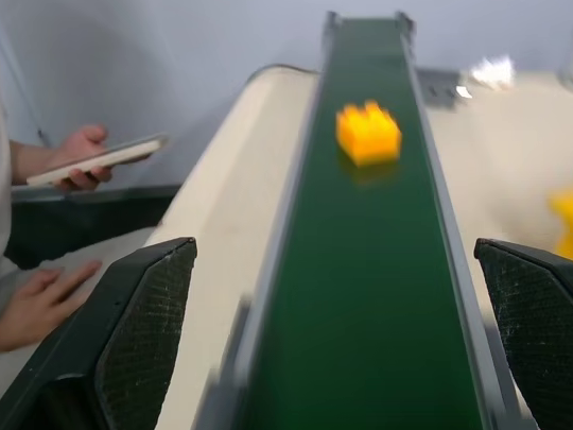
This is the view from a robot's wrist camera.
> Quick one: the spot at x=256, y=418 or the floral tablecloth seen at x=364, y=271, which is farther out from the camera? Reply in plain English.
I'd need a view that shows the floral tablecloth, and this one doesn't.
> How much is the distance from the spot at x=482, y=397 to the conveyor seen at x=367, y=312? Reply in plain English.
Looks like 4.7 cm.
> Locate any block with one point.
x=369, y=134
